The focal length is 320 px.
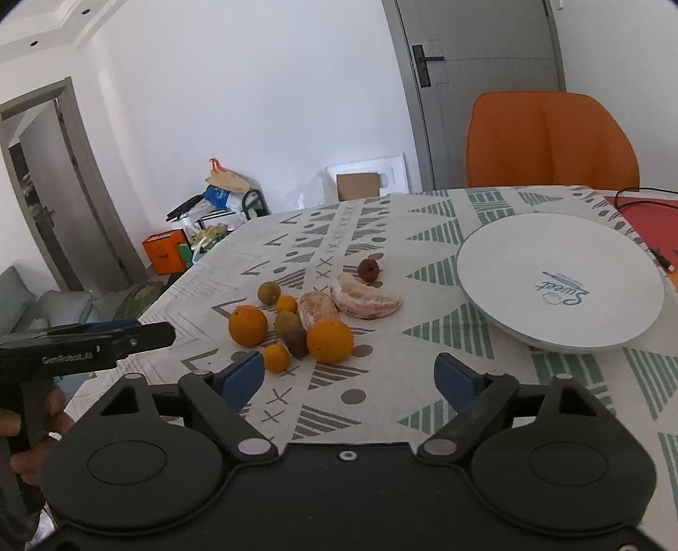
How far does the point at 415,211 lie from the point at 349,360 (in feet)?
0.944

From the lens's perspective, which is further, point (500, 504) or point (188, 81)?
point (188, 81)

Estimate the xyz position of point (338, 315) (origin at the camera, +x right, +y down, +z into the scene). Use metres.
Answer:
(-0.010, 0.034, 0.307)

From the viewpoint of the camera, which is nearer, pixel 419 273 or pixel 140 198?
pixel 419 273

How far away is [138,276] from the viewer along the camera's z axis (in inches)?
95.69

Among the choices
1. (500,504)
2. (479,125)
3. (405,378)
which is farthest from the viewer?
(479,125)

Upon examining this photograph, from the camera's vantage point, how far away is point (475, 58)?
1201 millimetres

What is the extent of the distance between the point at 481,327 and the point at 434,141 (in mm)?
1530

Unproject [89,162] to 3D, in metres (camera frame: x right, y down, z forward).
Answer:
(-2.130, -0.976, 1.805)

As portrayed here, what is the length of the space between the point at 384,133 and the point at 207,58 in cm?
122.4

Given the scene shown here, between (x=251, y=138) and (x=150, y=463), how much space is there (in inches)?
79.23

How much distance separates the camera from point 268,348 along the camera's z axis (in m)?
0.267

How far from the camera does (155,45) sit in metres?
1.422

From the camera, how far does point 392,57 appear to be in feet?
4.307

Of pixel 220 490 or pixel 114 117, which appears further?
pixel 114 117

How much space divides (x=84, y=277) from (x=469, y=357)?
3.493m

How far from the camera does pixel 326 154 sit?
1.713 metres

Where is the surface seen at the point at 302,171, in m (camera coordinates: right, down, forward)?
(-0.276, -0.655, 1.806)

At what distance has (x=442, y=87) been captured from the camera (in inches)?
52.89

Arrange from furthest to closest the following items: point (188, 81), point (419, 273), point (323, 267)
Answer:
point (188, 81)
point (323, 267)
point (419, 273)

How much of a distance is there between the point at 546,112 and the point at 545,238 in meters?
0.555

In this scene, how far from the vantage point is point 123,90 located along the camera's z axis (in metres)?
1.638

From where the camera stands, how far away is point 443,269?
32.6cm
